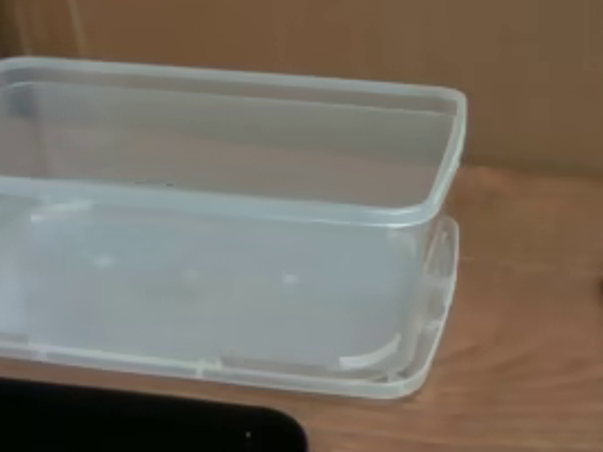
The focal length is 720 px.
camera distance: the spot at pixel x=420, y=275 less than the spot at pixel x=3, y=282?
Yes.
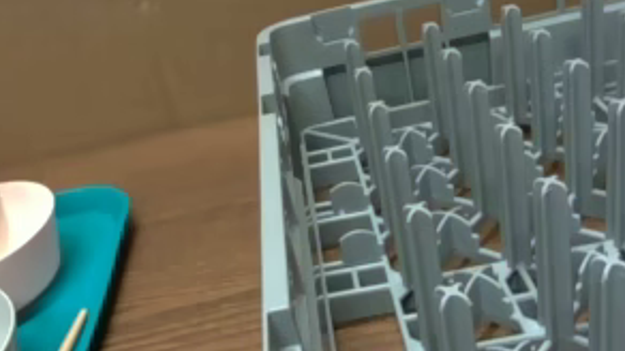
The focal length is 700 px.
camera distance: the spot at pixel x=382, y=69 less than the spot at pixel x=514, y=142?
No.
